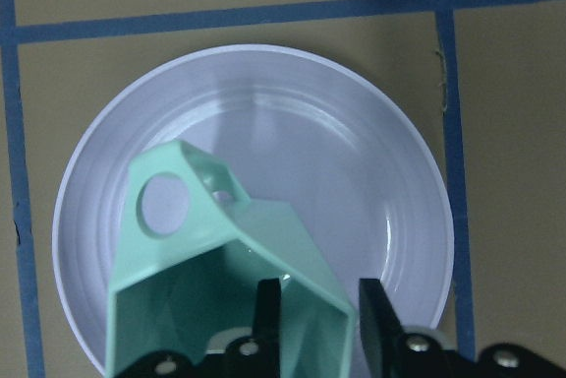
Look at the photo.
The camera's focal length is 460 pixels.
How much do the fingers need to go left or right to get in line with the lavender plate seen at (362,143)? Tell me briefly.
0.028 m to the right, roughly.

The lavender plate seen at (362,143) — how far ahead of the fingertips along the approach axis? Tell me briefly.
0.086 m along the approach axis.

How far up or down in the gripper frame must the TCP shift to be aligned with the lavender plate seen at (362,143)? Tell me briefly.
Should be 0.048 m up.

